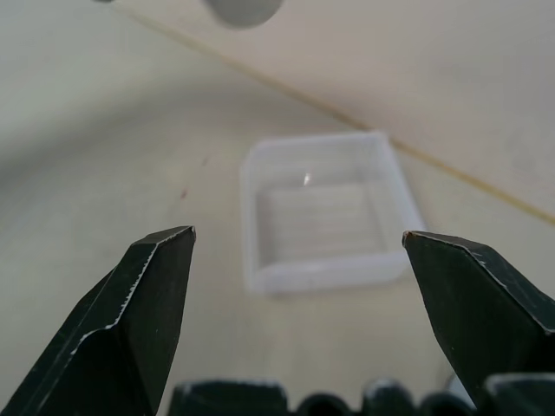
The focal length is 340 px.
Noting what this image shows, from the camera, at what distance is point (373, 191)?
0.259 meters

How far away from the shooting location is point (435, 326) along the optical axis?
0.282 ft

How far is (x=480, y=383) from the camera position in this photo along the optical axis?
0.227ft

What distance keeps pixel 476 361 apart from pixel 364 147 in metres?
0.229

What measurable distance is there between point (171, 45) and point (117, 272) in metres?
0.394

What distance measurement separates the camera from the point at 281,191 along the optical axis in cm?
26.4

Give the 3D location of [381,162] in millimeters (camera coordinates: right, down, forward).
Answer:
(88, -36, 273)

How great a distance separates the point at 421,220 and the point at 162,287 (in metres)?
0.208

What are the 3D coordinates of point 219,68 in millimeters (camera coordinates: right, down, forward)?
(-55, -148, 363)

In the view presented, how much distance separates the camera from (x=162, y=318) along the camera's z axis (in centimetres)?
7.4

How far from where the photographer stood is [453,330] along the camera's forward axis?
0.078 meters

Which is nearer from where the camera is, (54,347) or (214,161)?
(54,347)

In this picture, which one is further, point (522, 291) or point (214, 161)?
point (214, 161)

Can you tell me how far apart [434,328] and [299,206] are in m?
0.173

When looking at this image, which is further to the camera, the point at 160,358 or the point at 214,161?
the point at 214,161

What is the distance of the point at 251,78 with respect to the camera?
0.351m

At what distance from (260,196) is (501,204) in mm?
177

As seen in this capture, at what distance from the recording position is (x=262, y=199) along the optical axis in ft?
0.852

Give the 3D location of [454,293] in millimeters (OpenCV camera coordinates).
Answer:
(42, 20, 78)

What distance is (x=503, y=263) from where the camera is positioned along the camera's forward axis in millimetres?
70
